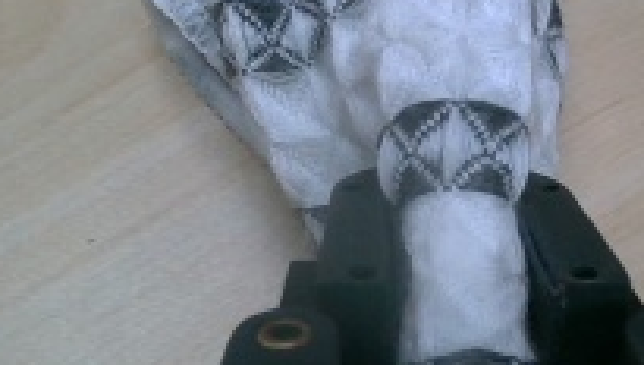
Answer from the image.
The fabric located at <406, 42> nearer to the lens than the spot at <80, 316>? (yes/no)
yes
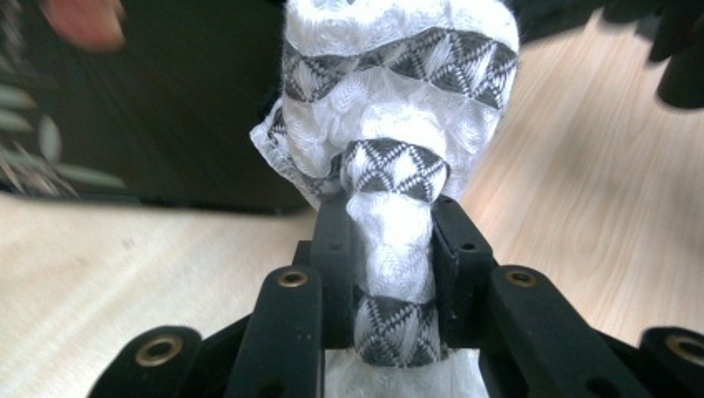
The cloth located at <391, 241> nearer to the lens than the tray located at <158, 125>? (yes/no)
yes
